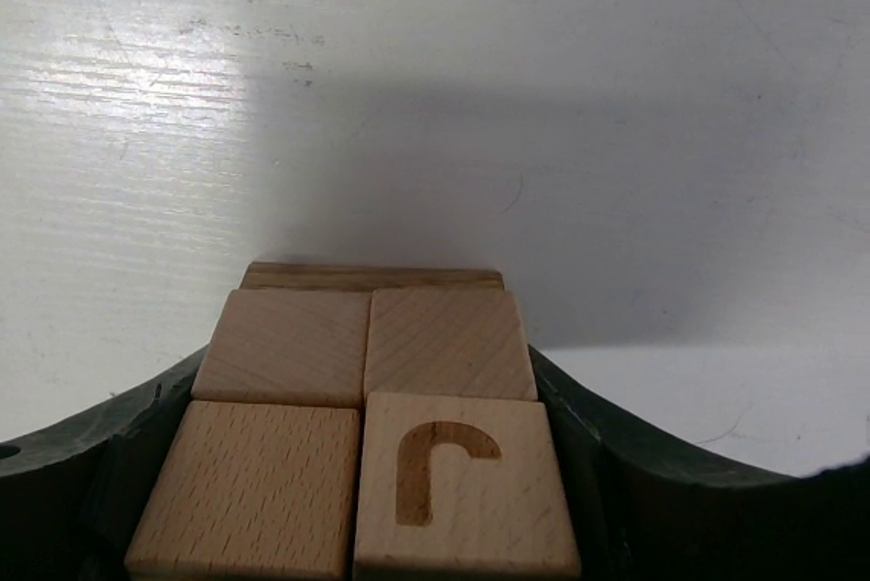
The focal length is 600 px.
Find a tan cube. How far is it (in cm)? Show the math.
Pixel: (465, 542)
Endpoints: (356, 517), (570, 525)
Span in the image = √((570 − 356)² + (525 − 517)²) = 214 px
True span ≈ 2.9 cm
Depth = focal length × true span ÷ span in the image = 600 × 2.9 ÷ 214 = 8.1 cm
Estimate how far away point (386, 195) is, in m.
0.13
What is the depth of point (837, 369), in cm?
15.5
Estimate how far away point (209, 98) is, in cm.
11.7
